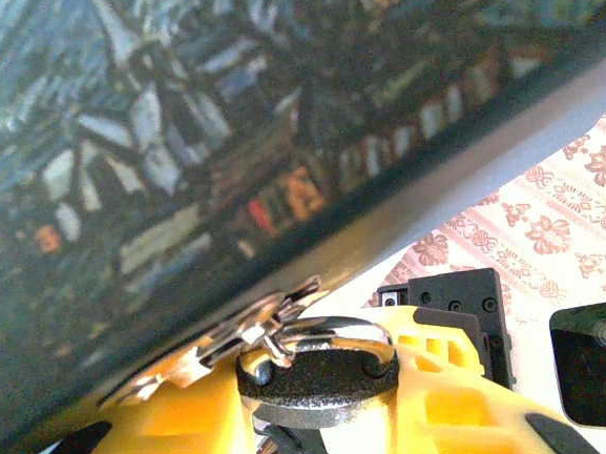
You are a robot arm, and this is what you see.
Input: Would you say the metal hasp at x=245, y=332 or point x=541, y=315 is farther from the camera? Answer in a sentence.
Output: Between the metal hasp at x=245, y=332 and point x=541, y=315, the object deeper in the scene is point x=541, y=315.
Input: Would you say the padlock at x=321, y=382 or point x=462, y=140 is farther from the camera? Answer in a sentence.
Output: Between the padlock at x=321, y=382 and point x=462, y=140, the object deeper in the scene is the padlock at x=321, y=382.
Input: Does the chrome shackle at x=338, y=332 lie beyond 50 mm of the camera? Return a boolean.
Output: true
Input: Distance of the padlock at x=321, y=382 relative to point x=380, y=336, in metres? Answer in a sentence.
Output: The estimated distance from the padlock at x=321, y=382 to point x=380, y=336 is 0.014 m.
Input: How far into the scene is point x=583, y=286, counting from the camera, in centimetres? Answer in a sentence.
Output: Point x=583, y=286 lies at roughly 63.6 cm from the camera.
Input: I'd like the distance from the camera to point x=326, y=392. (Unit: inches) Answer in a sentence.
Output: From the lens, point x=326, y=392 is about 2.9 in away.
